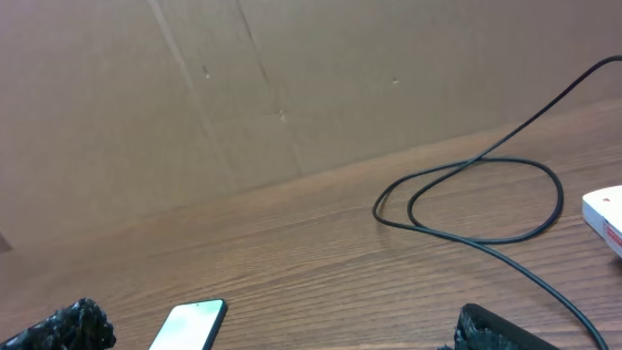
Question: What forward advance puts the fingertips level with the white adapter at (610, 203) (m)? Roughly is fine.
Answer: roughly 0.20 m

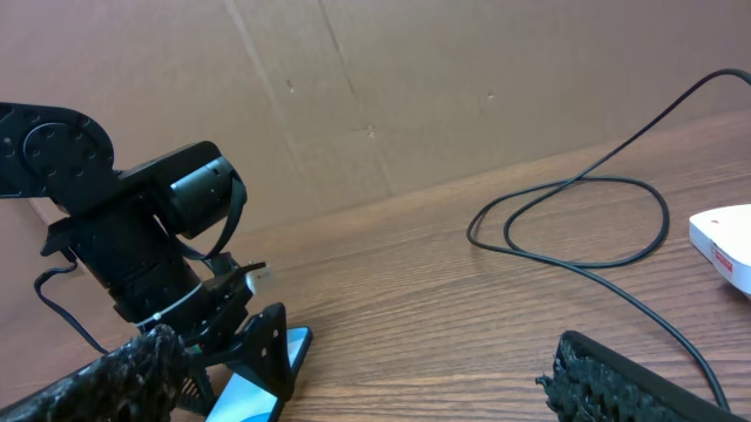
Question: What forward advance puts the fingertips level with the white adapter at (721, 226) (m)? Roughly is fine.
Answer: roughly 0.19 m

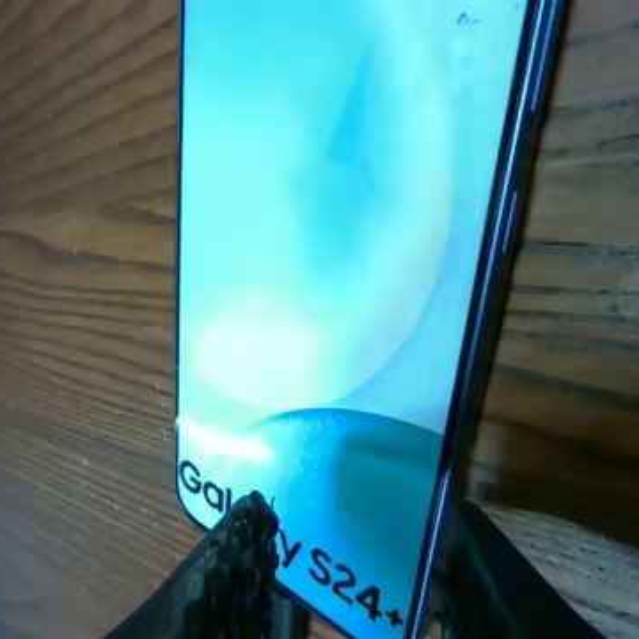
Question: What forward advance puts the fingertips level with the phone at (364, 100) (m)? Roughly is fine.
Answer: roughly 0.03 m

